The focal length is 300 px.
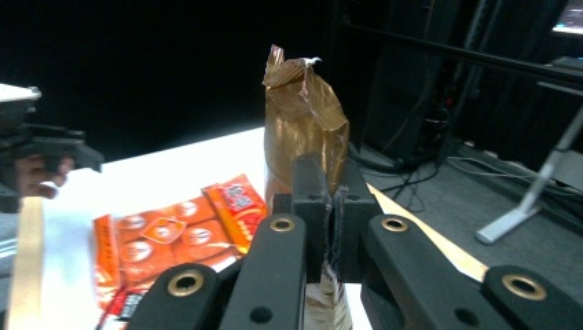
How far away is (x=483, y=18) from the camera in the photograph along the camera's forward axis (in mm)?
1731

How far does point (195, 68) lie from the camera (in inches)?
49.12

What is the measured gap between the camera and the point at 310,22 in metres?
1.46

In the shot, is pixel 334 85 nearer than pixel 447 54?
No

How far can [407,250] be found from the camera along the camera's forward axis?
0.06m

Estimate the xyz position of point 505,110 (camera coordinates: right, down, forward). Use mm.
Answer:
(1337, -336, 1848)

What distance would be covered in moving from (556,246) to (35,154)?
73.09 inches

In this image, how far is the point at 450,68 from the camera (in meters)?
1.87

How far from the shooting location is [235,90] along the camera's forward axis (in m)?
1.41

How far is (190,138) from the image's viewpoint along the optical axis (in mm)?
1384

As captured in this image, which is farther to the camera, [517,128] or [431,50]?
[517,128]

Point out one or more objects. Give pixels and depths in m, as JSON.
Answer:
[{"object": "crinkled brown foil packet", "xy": [303, 124], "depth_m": 0.108}]

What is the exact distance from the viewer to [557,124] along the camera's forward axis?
166.7 centimetres

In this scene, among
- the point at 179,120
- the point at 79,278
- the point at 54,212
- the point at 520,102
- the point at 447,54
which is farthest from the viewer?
the point at 520,102

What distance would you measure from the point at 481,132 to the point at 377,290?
232.2 centimetres

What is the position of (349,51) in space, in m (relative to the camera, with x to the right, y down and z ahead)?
(0.299, -0.572, 1.508)

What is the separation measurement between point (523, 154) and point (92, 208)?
7.355 ft

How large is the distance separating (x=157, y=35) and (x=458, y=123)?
1429 millimetres
